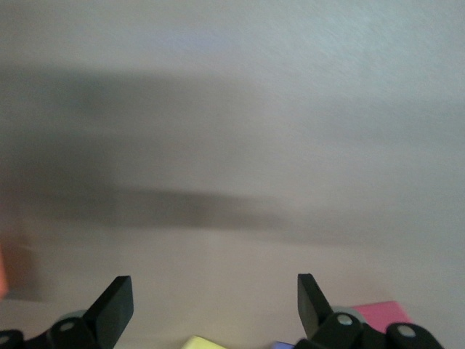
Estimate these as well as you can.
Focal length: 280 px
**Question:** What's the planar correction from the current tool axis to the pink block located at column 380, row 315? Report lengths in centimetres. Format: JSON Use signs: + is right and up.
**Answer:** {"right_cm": 15.2, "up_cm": -8.7}

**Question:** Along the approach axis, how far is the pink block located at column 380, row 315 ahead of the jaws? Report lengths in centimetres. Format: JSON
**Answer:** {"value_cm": 9.3}

